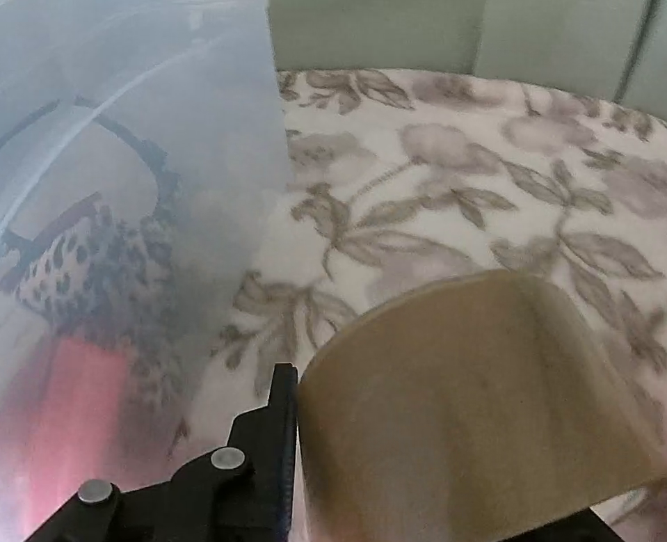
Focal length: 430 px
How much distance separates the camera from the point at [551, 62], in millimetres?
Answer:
235 millimetres.
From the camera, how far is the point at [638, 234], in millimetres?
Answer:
188 millimetres.
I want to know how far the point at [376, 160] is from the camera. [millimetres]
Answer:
243 millimetres.
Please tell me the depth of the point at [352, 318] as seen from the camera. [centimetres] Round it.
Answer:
18 centimetres.
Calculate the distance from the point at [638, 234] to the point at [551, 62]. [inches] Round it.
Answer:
5 inches.
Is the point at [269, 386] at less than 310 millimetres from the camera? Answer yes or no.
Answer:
Yes.
